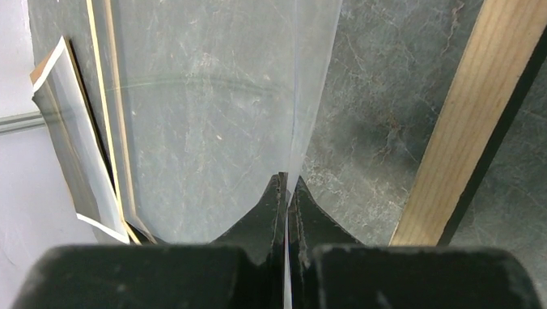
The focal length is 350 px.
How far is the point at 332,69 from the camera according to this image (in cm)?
15.1

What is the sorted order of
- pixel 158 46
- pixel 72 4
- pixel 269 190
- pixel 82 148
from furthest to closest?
pixel 82 148, pixel 72 4, pixel 158 46, pixel 269 190

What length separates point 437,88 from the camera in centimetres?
11.9

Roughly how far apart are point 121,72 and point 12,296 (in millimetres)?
633

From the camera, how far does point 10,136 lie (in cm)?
86.0

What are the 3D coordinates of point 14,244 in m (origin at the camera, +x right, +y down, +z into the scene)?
(-0.540, 0.189, 0.764)

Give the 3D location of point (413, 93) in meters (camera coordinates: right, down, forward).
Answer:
(0.052, -0.023, 0.126)

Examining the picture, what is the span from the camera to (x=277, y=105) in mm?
186

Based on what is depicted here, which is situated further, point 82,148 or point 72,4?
point 82,148

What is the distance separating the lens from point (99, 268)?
0.110 ft

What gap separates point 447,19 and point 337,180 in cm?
8.7

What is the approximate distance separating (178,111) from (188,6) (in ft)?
0.277

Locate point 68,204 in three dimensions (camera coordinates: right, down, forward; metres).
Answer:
(-0.478, 0.116, 0.843)

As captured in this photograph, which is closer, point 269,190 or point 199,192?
point 269,190

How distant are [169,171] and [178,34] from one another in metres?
0.135

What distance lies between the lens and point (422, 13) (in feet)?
0.375

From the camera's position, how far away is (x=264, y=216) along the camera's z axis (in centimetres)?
9.7

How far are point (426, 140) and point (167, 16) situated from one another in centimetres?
20.1

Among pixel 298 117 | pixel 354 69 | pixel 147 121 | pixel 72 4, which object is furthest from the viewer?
pixel 72 4

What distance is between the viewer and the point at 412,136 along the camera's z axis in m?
0.131

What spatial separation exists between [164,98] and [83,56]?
217 millimetres

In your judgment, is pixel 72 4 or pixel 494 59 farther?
pixel 72 4

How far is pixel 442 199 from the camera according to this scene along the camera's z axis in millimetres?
125
